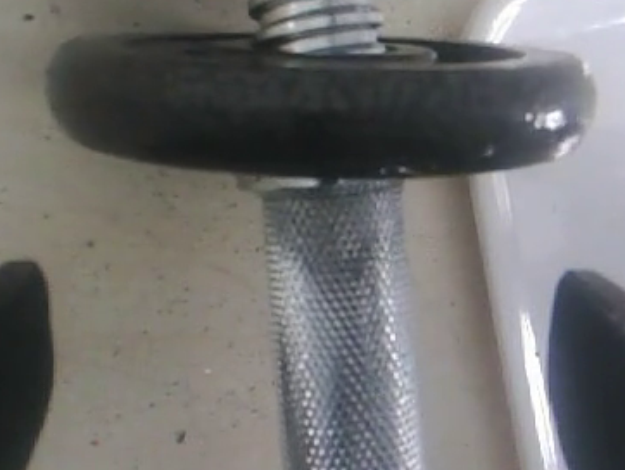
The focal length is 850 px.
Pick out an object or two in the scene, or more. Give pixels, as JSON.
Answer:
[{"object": "inner disc", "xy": [315, 104]}, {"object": "knurled grip", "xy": [339, 372]}]

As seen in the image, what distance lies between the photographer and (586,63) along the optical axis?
0.25m

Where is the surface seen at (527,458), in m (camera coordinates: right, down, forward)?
(0.058, 0.060, 0.237)

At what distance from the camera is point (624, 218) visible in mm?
258

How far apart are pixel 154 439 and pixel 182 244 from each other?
4.0cm

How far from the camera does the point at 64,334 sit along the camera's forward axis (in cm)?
17.3

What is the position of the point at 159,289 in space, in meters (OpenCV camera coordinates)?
(-0.032, 0.011, 0.183)

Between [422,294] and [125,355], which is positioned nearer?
[125,355]

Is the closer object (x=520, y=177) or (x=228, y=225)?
(x=228, y=225)

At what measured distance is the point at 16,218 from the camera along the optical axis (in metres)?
0.17

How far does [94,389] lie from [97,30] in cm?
7.3

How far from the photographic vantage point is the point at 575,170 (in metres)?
0.25

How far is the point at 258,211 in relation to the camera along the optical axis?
0.19m

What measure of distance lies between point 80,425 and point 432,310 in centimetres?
9.1

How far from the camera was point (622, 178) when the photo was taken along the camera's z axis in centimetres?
25.8

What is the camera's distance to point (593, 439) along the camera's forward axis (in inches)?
4.13

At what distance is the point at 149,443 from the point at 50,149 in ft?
0.21
